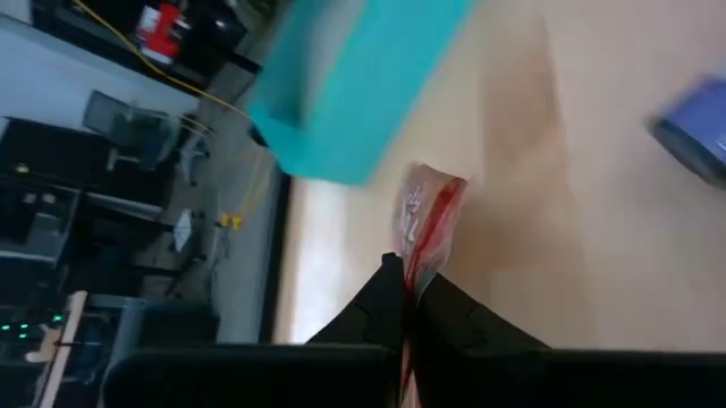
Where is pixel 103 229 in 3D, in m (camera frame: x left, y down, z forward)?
(2.498, 0.207, 3.458)

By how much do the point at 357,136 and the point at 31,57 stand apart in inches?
184.61

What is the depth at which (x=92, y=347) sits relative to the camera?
2.325m

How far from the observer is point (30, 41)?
136.45 inches

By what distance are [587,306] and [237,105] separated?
3.957m

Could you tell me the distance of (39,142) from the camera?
10.963 feet

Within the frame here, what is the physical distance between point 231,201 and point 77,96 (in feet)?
6.982

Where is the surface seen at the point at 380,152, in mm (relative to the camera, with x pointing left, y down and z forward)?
(-12, -47, 312)

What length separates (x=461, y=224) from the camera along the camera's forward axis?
9.08 inches

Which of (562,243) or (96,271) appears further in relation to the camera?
(96,271)

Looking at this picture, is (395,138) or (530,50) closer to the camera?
(530,50)

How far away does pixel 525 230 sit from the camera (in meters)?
0.198

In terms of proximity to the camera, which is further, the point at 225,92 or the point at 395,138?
the point at 225,92

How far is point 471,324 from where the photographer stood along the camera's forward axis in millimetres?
65

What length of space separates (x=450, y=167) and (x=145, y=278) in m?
3.918

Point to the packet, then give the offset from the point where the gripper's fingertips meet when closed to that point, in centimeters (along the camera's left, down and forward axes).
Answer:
[428, 221], offset (-0.6, -1.5, -1.4)

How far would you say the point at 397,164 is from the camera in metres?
0.292

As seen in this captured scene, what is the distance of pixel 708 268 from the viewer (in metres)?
0.139
